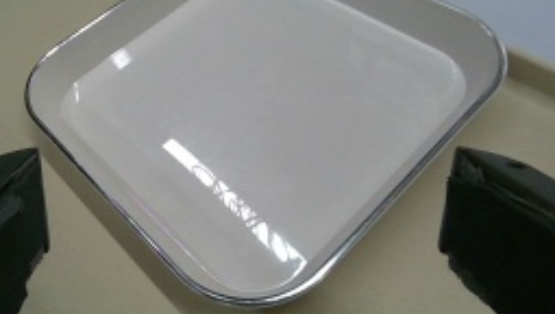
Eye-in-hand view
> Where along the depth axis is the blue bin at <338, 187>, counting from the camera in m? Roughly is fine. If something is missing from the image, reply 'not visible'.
not visible
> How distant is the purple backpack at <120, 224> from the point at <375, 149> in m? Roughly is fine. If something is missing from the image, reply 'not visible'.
not visible
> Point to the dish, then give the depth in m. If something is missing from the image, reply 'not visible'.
<266, 116>, 0.20 m
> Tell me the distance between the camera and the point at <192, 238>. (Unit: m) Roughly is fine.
Roughly 0.17 m
